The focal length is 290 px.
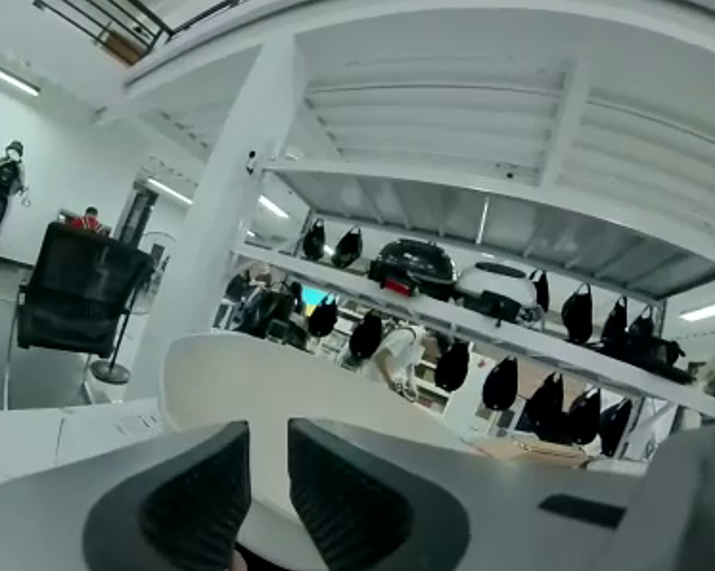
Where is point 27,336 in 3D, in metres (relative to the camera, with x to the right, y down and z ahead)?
(-1.382, 0.235, 0.709)

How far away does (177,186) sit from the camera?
3.964 metres

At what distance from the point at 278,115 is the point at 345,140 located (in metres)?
1.549

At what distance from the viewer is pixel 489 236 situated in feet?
4.595

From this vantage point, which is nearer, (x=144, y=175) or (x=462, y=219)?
(x=462, y=219)

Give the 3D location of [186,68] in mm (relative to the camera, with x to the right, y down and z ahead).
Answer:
(-1209, -1770, 1688)

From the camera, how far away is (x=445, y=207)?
124.7 cm

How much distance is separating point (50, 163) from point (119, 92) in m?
1.361

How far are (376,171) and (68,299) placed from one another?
1.456 metres

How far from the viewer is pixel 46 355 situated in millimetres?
1199

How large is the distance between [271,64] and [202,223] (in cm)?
98.7

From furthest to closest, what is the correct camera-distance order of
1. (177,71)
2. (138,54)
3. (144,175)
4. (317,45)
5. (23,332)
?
(144,175) → (138,54) → (177,71) → (317,45) → (23,332)

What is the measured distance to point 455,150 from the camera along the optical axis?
8.186 feet

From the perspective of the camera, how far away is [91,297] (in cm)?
94.6

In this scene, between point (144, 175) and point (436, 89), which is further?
point (144, 175)

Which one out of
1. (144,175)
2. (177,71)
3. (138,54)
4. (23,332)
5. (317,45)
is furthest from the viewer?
(144,175)

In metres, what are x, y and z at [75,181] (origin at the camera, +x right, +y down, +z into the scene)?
(-3.619, -1.482, 2.516)

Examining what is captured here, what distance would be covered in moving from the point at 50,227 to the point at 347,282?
117.8 cm

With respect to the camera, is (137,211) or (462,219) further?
(137,211)

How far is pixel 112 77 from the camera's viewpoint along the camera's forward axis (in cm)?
205.2

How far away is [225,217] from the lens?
1209 millimetres

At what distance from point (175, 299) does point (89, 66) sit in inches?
128.73

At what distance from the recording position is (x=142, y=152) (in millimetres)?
3304
